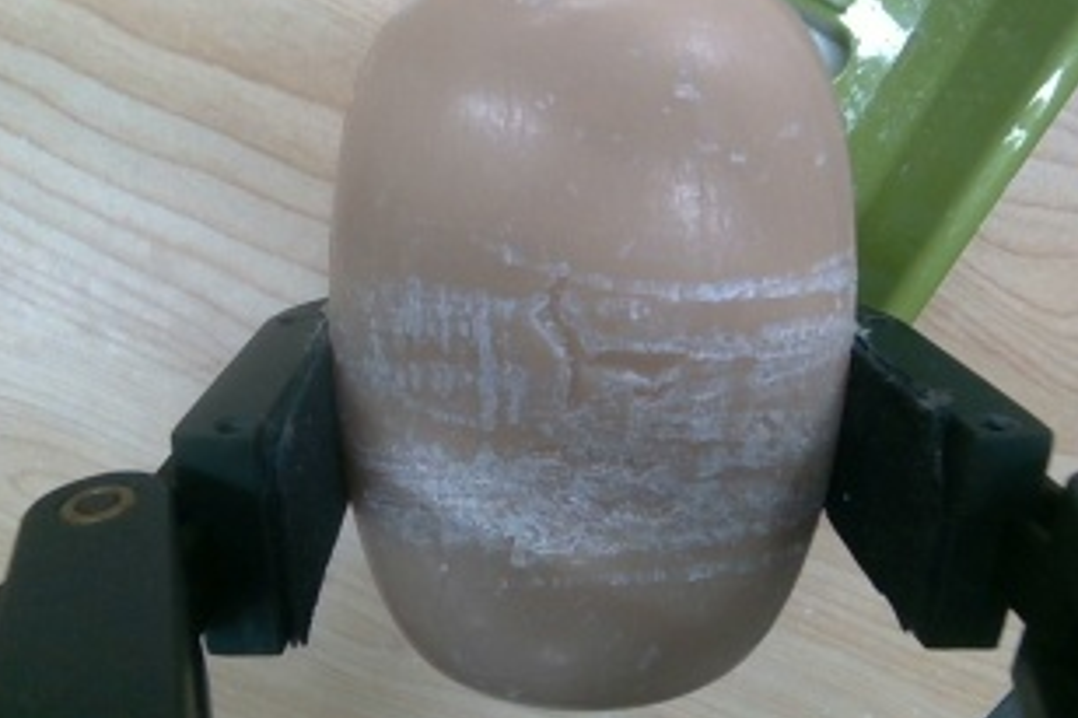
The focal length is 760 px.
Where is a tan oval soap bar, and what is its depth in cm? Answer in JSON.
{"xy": [593, 243], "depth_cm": 6.5}
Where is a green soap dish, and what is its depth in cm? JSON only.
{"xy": [964, 5], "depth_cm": 13.2}
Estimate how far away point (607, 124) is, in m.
0.064
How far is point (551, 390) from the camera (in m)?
0.070
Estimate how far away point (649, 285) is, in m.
0.066
